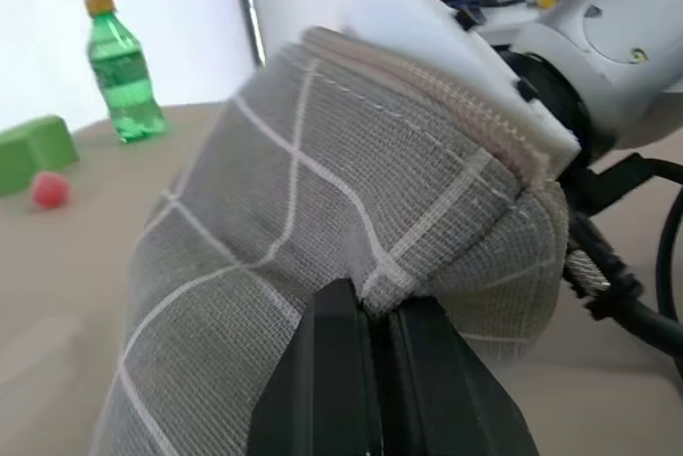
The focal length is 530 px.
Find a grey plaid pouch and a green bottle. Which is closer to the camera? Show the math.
Grey plaid pouch: at (354, 166), depth ≈ 9.7 cm
Green bottle: at (115, 52), depth ≈ 62.0 cm
Comparison: 9.7 < 62.0
Closer to the camera: grey plaid pouch
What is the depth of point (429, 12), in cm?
11.4
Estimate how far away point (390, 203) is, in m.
0.087
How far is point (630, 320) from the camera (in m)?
0.163
